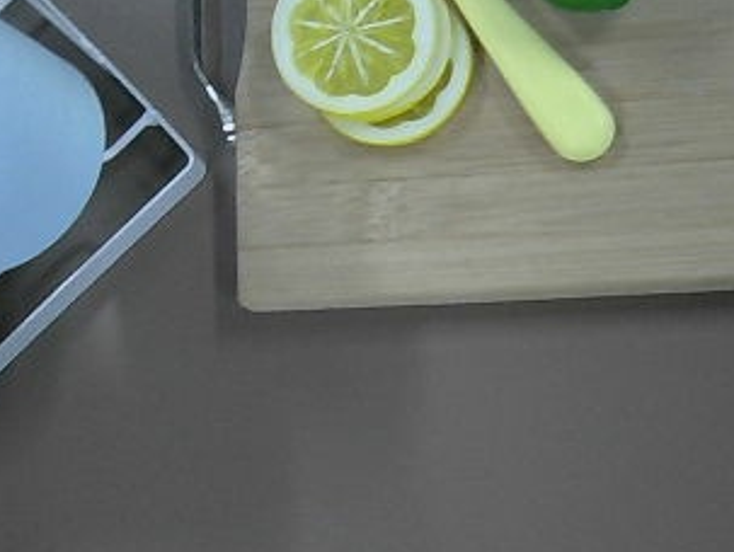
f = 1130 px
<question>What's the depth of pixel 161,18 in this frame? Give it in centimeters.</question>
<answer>about 43.9 centimeters</answer>
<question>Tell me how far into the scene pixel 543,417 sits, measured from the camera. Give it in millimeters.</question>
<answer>about 383 millimeters</answer>
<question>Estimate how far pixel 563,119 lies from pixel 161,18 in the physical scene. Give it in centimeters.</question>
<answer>about 16.3 centimeters</answer>
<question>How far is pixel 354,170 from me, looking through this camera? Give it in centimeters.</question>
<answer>about 39.7 centimeters</answer>
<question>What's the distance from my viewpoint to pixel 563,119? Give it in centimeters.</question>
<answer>about 37.7 centimeters</answer>
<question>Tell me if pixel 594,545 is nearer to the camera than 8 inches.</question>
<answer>nope</answer>
